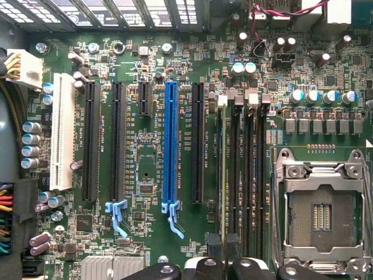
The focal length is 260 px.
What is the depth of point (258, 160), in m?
0.200
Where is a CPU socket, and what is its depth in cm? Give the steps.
Position in the image: (322, 211)
Endpoints: (272, 216), (368, 216)
Size in the image = 368 − 272 = 96 px
Real size ≈ 7.4 cm
Distance from the camera = focal length × real size / size in the image = 260 × 7.4 / 96 = 20.0 cm
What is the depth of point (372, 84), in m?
0.205
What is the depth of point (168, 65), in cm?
20.6
